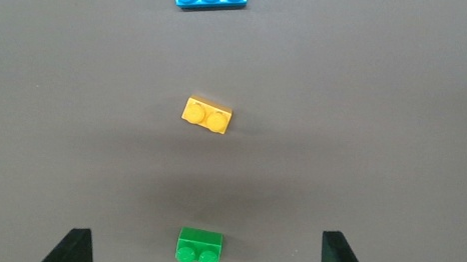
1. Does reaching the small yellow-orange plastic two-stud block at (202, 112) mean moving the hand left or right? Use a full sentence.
With respect to the fingers, the small yellow-orange plastic two-stud block at (202, 112) is located on the left.
